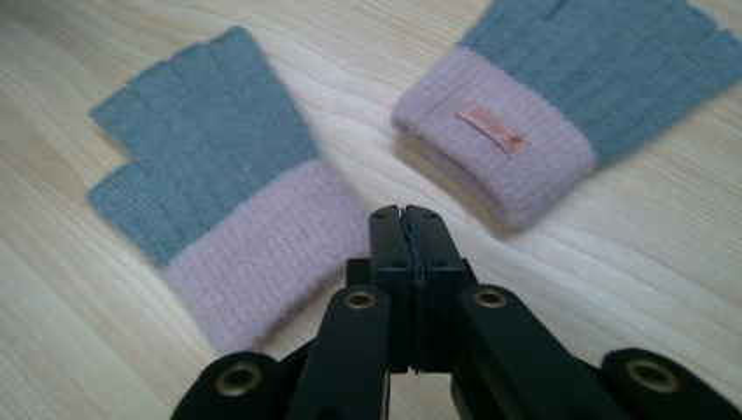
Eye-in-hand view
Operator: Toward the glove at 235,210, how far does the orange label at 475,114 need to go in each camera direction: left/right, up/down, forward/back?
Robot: Left 10.8 centimeters, down 4.3 centimeters, forward 0.4 centimeters.
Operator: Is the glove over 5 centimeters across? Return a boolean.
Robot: True
